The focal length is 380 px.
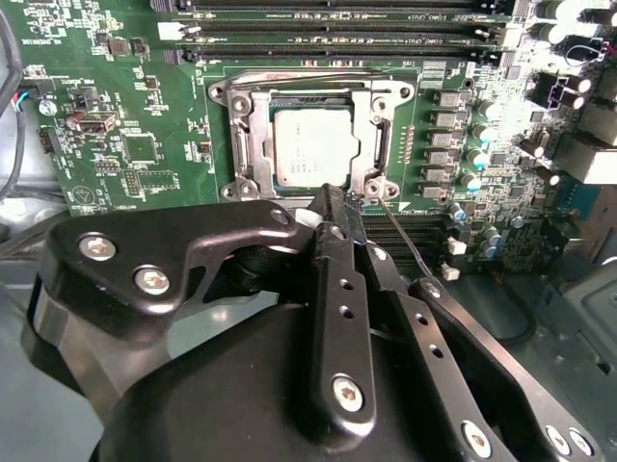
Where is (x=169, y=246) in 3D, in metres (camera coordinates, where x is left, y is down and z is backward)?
(0.030, 0.004, -0.082)

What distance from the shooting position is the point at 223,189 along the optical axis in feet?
0.714

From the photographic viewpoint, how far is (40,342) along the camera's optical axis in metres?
0.076

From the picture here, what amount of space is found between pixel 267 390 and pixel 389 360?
0.101 ft

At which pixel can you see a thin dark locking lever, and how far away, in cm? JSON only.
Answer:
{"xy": [416, 255], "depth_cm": 23.8}

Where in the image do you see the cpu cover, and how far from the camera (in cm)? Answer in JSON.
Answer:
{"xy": [253, 138], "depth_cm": 19.6}

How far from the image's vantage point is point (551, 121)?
0.664ft

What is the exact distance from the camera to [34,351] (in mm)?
77

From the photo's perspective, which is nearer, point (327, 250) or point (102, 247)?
point (102, 247)

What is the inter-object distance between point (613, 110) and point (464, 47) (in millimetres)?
78

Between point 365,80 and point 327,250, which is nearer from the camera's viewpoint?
point 327,250

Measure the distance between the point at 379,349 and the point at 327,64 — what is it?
145 millimetres

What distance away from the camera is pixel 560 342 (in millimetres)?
203

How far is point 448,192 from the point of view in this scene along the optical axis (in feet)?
0.732

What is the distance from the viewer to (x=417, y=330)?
87 mm

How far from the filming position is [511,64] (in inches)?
6.69

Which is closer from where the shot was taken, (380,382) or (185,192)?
(380,382)

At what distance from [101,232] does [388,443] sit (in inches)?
2.66

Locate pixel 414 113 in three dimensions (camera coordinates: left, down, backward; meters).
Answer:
(-0.056, -0.061, -0.198)
